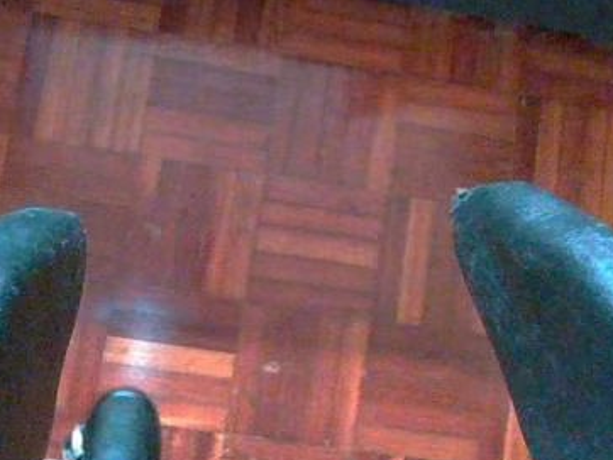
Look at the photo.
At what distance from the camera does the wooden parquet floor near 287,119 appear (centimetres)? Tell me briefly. Close to 69.7 cm.
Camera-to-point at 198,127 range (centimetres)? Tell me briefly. I'd estimate 68.2 cm.
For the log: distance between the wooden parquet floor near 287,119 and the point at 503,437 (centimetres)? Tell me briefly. Approximately 39.6 cm.
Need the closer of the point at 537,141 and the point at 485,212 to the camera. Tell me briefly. Should be the point at 485,212.
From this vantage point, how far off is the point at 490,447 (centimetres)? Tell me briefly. I'd say 72.1 cm.
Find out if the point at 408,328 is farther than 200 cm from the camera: no
